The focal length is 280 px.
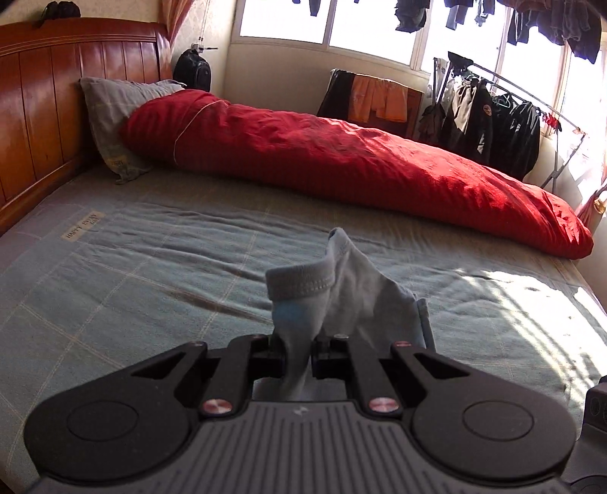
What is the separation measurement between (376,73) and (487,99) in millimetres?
1041

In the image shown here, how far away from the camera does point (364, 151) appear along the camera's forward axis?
2.468ft

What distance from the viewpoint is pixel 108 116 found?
0.656 meters

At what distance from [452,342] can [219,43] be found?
236.4cm

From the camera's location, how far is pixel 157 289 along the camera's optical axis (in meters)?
0.386

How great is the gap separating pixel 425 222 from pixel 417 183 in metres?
0.109

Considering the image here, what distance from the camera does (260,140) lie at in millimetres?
715

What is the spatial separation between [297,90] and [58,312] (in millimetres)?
2301

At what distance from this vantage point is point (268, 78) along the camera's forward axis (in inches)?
79.43

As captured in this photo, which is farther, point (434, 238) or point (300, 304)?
point (434, 238)

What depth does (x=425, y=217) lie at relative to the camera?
2.421ft

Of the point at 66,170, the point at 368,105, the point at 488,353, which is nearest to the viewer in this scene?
the point at 488,353

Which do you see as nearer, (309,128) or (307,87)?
(309,128)

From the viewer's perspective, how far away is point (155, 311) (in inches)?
13.87

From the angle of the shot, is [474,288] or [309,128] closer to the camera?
[474,288]

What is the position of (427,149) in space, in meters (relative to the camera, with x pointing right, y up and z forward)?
(0.481, 0.407, 0.943)

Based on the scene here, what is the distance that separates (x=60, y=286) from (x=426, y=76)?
8.591ft

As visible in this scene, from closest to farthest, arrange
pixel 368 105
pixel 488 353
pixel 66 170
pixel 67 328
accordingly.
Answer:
pixel 67 328, pixel 488 353, pixel 66 170, pixel 368 105

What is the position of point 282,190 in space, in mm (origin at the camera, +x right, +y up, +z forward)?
(-46, 179, 738)

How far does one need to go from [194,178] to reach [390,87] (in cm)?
139.9

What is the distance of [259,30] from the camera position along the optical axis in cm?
182.2

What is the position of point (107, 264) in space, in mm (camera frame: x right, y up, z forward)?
(-329, -11, 406)

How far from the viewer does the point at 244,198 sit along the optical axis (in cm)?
67.6
